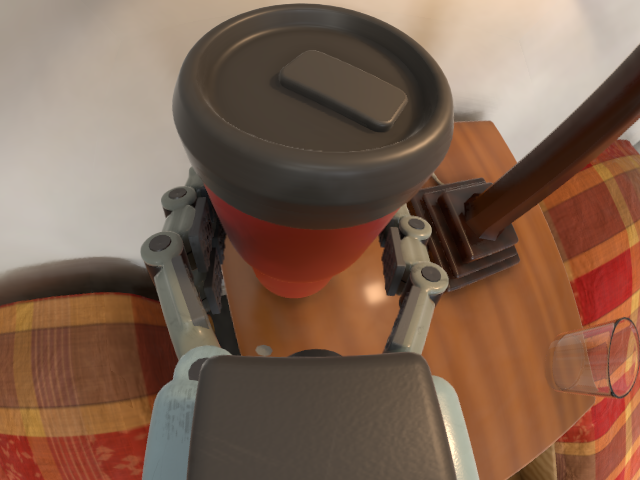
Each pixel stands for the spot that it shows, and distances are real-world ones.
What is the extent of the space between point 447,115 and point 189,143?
6.2 centimetres

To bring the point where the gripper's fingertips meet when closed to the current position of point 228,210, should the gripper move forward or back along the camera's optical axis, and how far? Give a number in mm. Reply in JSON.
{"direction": "back", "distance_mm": 63}

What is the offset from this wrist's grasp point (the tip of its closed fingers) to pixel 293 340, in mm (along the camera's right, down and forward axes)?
(-12, 99, 89)

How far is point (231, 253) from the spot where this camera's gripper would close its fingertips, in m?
0.133

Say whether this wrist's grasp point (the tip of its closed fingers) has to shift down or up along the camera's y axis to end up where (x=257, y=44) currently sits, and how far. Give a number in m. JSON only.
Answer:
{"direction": "up", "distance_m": 0.046}

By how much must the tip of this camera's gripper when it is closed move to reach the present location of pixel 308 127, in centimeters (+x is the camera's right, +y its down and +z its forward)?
(0.7, -1.1, -7.7)

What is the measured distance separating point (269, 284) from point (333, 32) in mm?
150

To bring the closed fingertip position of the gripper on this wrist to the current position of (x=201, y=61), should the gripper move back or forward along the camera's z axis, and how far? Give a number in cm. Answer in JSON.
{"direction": "back", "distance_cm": 8.0}

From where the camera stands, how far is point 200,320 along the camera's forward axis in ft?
0.219

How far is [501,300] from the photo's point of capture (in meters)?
0.259

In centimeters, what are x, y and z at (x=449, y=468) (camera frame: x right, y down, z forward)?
(1.5, 2.6, 2.5)

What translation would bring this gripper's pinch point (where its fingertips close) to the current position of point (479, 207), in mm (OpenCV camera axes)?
(142, -11, 75)

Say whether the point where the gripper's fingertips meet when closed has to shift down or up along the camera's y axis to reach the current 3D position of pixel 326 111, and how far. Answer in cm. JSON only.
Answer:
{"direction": "up", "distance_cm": 1.7}

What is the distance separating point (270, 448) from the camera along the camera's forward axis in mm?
26

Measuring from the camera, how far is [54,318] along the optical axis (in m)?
0.331

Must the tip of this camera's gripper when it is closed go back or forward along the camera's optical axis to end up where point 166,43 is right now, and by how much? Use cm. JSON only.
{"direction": "forward", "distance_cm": 2.0}

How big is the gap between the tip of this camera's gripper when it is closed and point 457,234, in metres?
0.158

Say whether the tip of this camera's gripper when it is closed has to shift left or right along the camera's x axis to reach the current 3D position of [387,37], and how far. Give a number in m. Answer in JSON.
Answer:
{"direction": "right", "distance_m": 0.032}

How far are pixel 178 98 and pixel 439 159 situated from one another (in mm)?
65

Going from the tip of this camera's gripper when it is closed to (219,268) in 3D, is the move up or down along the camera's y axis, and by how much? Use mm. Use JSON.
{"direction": "down", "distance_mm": 29}
